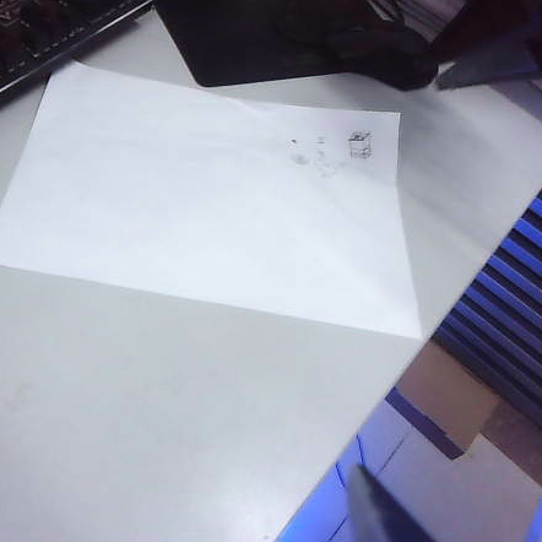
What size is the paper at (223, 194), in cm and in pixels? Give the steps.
Physical size ~ 29.1 cm
Endpoints: (21, 160), (400, 224)
Apparent size = sqrt((400 - 21)**2 + (224 - 160)**2) = 384 px
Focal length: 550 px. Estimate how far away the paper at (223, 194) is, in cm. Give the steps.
Depth = focal length * physical size / apparent size = 550 * 29.1 / 384 = 41.7 cm
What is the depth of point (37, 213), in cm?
37.6
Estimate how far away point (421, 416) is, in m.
1.15
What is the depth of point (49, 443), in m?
0.29
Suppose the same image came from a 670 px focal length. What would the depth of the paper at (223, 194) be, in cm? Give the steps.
Depth = focal length * physical size / apparent size = 670 * 29.1 / 384 = 50.8 cm
